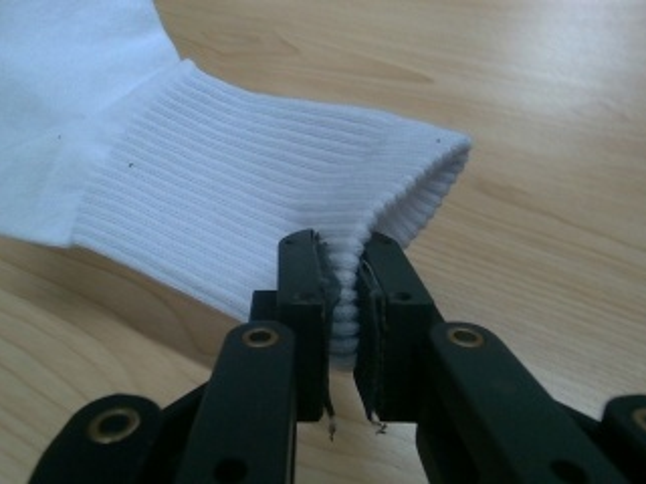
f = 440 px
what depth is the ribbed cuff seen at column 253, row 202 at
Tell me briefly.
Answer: The depth is 11.3 centimetres.
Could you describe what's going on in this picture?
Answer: A black two-fingered gripper reaches in from the bottom of the view and has the edge of a white ribbed piece of fabric between its jaws. The fabric lies across a light surface with a wood-grain pattern, and smoother white material continues toward the upper left.
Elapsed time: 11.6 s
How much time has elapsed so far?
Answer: 11.6 seconds
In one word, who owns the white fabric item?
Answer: Unknown
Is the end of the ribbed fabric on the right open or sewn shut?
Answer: It is open.
